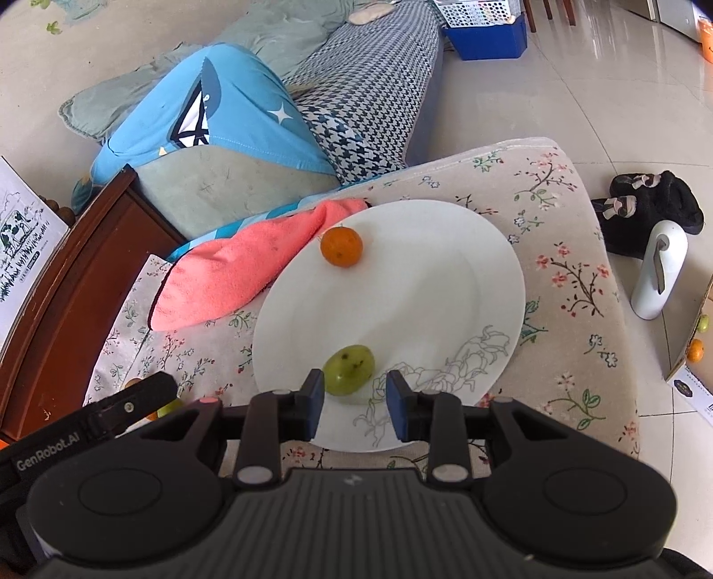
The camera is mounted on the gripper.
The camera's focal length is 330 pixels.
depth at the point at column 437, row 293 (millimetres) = 221
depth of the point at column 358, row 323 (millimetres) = 237
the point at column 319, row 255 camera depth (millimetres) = 291
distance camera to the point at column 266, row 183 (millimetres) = 404
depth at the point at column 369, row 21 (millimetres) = 1025
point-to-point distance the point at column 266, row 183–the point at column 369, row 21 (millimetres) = 1202
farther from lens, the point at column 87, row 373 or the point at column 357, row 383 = point at column 87, row 373
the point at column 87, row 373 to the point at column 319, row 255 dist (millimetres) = 393
